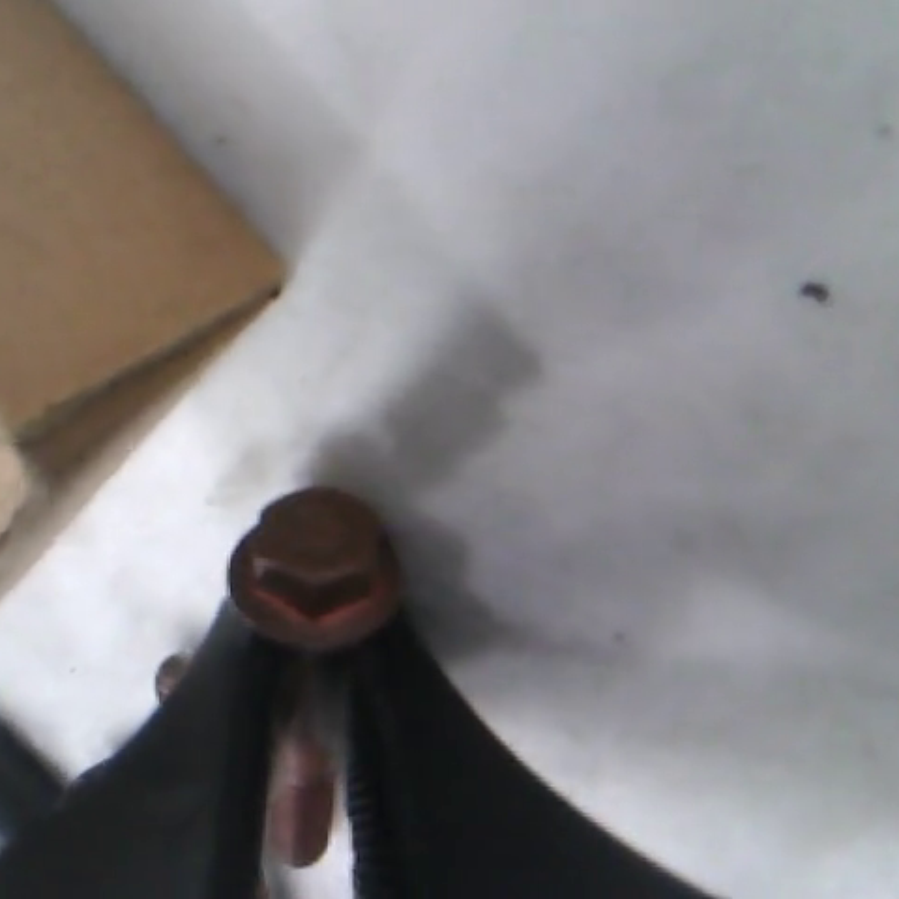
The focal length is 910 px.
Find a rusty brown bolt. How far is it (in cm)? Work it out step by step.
Pixel: (309, 570)
Edge pixels: (239, 610), (386, 536)
Size in the image = sqrt((386 - 239)^2 + (610 - 536)^2) = 165 px
Real size ≈ 1.9 cm
Depth = focal length * real size / size in the image = 910 * 1.9 / 165 = 10.5 cm
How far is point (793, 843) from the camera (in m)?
0.10
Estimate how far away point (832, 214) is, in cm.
6.9
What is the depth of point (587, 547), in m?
0.10
